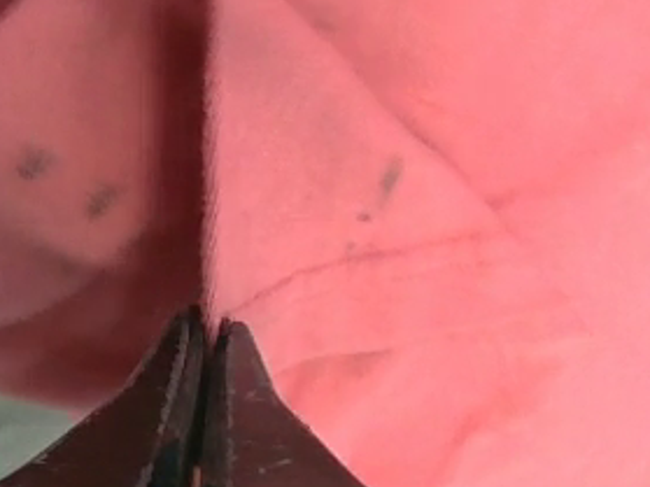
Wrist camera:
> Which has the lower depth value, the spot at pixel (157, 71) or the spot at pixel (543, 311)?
spot at pixel (157, 71)
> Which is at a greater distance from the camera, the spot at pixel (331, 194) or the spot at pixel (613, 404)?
spot at pixel (613, 404)
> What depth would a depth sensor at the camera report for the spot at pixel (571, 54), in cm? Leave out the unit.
22.6
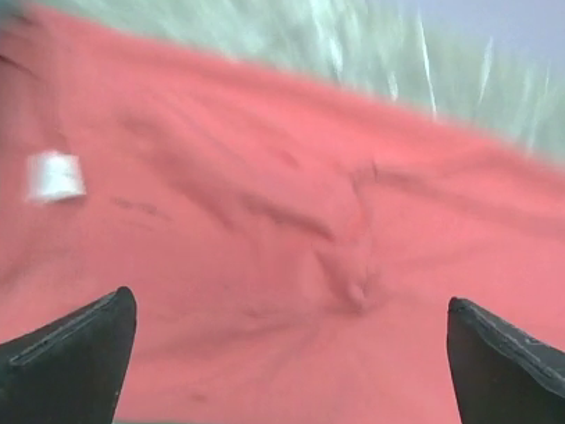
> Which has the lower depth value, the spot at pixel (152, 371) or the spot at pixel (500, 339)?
spot at pixel (500, 339)
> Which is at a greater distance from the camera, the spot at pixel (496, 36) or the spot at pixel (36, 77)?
spot at pixel (496, 36)
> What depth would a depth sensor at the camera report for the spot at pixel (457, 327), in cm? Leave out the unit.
13.6
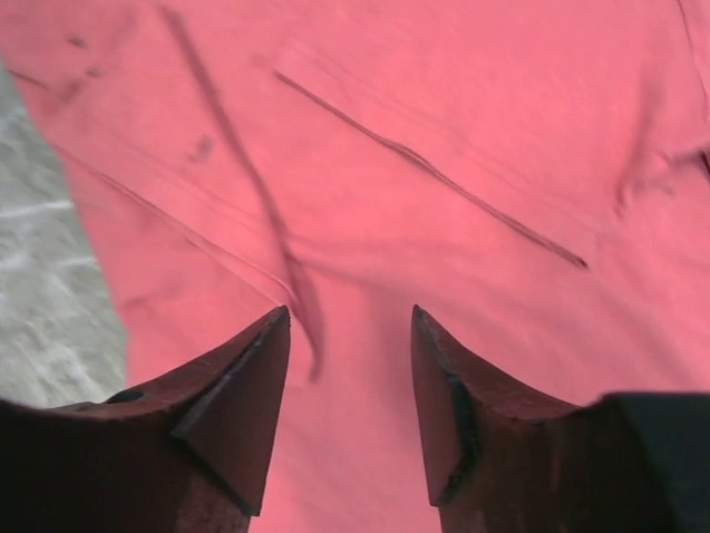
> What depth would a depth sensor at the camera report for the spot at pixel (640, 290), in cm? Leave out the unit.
23.3
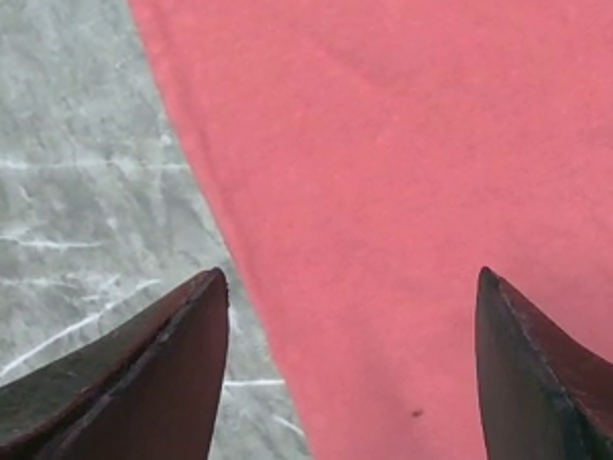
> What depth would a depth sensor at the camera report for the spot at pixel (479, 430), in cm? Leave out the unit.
26.6
